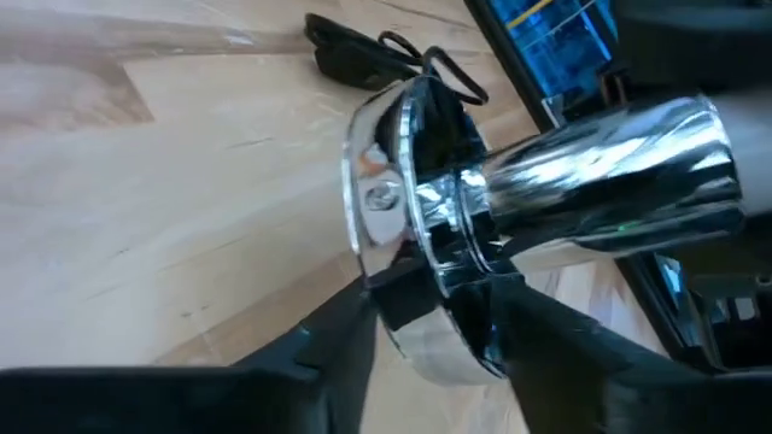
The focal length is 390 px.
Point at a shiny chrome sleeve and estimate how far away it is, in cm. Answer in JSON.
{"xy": [618, 186], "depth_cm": 7.8}
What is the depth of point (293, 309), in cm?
15.1
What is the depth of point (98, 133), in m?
0.125
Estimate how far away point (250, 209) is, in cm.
15.5
